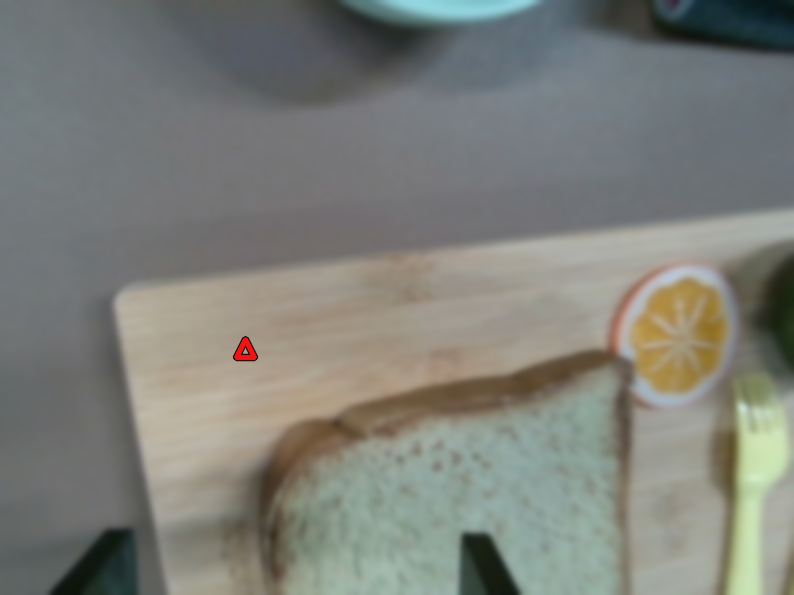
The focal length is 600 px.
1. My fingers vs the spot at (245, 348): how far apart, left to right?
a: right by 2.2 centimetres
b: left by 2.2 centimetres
b
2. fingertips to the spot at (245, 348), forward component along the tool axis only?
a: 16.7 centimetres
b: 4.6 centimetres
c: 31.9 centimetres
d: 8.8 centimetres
b
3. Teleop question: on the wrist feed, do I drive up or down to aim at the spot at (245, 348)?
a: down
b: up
b
